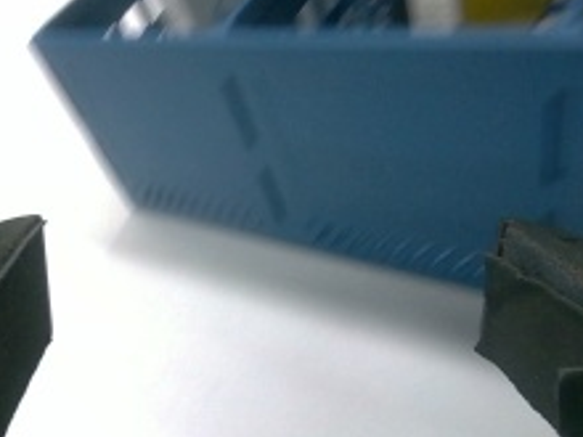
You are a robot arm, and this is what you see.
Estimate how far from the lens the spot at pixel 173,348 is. About 20.1 cm from the camera.
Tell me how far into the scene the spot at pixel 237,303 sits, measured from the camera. The spot at pixel 237,303 sits about 20.8 cm away.
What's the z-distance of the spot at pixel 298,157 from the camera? Its depth is about 17.6 cm.
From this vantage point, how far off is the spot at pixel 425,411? The depth is 16.8 cm.
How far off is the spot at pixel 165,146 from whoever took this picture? About 20.4 cm from the camera.
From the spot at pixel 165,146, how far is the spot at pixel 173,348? Close to 7.2 cm.
